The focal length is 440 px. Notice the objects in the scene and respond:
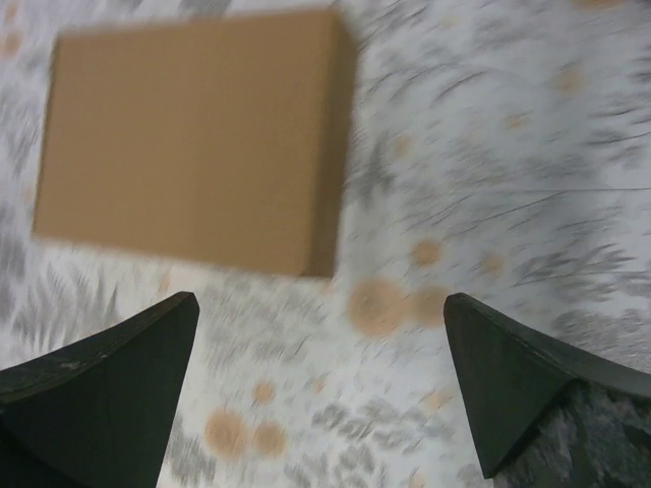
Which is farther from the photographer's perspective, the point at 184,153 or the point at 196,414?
the point at 196,414

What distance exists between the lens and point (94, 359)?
0.087 m

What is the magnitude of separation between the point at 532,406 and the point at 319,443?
28.3 centimetres

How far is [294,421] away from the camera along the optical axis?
34.8cm

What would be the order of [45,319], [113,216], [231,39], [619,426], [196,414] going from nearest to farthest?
[619,426]
[231,39]
[113,216]
[196,414]
[45,319]

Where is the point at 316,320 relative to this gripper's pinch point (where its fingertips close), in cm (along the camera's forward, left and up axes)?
(19.7, 0.5, -4.0)

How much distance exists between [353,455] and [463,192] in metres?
0.212

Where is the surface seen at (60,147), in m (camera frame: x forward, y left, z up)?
(0.367, 0.223, 0.081)

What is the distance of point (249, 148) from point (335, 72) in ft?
0.253

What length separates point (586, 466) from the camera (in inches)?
2.78

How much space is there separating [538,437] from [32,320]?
1.686 feet

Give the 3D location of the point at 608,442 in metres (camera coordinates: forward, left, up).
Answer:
(0.065, -0.042, -0.030)

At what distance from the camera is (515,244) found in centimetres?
29.8

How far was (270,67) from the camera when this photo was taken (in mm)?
300

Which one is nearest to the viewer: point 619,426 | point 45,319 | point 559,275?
point 619,426

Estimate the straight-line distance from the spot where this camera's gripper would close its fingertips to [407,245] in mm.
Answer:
187

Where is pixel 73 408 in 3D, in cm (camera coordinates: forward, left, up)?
(7.7, 4.5, -2.9)

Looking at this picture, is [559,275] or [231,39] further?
[231,39]

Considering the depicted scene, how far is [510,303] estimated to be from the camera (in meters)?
0.298

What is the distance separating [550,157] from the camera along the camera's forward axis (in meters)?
0.293

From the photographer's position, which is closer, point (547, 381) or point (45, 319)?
point (547, 381)

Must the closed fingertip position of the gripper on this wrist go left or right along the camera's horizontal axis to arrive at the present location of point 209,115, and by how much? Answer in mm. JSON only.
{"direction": "left", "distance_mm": 82}

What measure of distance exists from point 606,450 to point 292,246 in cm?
23.5

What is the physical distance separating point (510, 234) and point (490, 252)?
0.018m

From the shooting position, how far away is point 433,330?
315mm

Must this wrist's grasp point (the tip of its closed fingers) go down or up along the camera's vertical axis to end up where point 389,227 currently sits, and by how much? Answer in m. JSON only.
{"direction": "up", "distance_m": 0.032}

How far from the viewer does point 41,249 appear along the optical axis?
1.502ft
